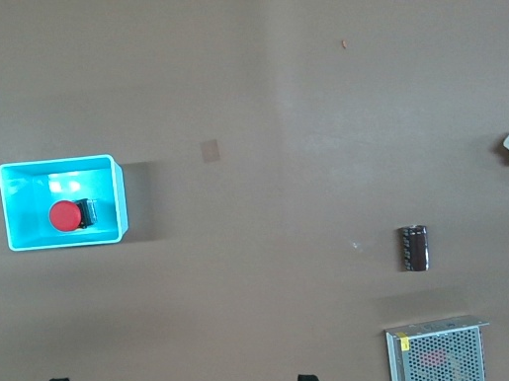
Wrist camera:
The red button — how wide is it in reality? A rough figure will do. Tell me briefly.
That'd be about 38 millimetres.

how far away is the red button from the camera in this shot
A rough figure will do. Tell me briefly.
That's 465 millimetres.

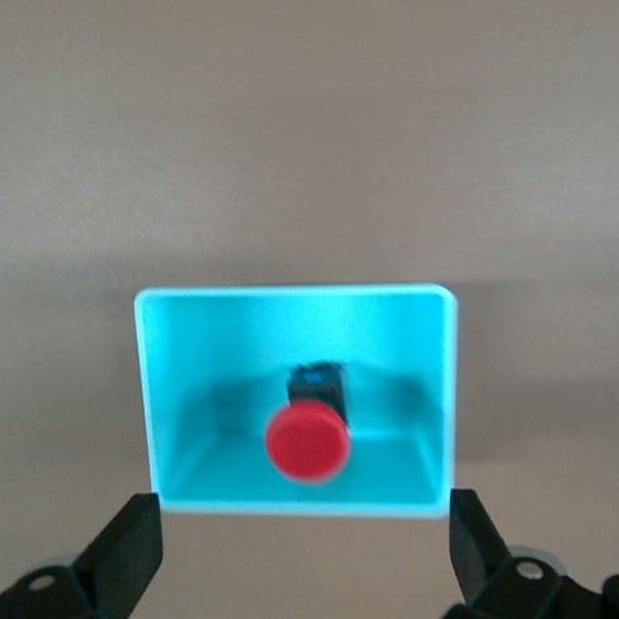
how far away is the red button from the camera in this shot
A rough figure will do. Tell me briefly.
That's 221 millimetres.

